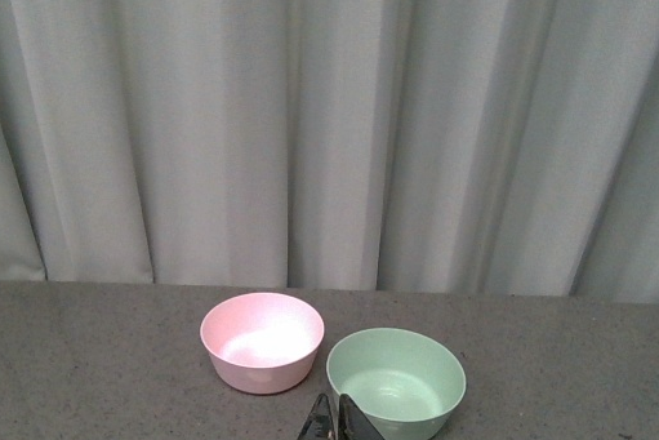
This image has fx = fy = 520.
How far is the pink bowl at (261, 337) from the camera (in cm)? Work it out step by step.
Actual size ≈ 11.3 cm
Opposite edges: (204, 343), (319, 343)
Apparent size = 319 − 204 = 115 px
Distance = focal length × actual size / apparent size = 520 × 11.3 / 115 = 51.1 cm
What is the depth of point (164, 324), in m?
0.587
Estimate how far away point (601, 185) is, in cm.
56.8
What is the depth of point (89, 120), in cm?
53.1
